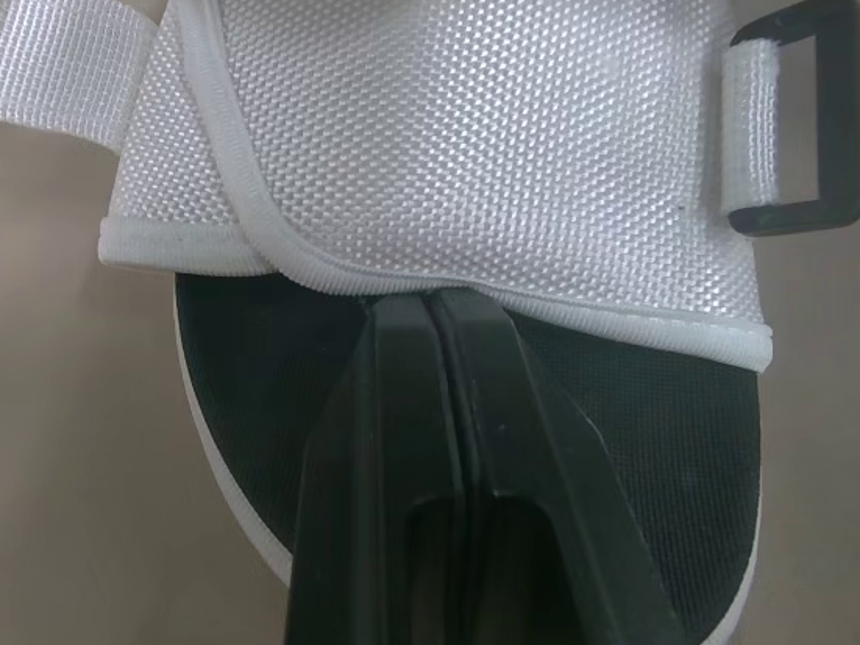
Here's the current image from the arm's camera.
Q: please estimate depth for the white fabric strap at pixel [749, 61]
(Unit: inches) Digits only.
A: 3.9
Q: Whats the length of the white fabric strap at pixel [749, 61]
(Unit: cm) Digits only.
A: 2.7
